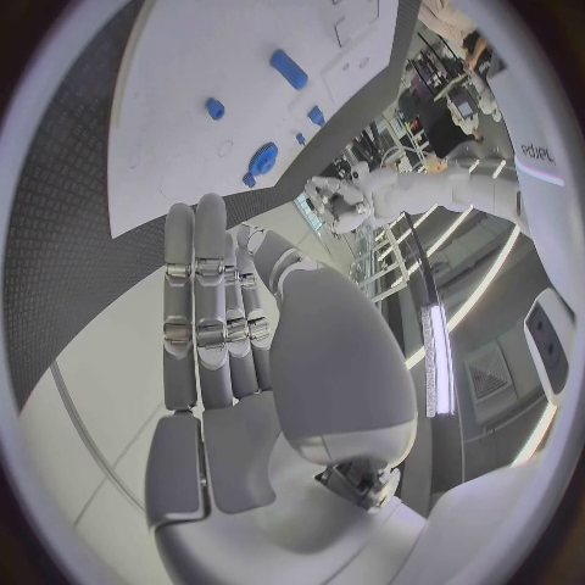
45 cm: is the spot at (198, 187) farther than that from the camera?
No
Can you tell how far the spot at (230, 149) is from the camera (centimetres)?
17.5
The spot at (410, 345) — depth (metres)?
1.812
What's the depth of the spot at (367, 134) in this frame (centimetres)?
60.5
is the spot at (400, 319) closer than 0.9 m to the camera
No
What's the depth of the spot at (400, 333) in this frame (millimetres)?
2028
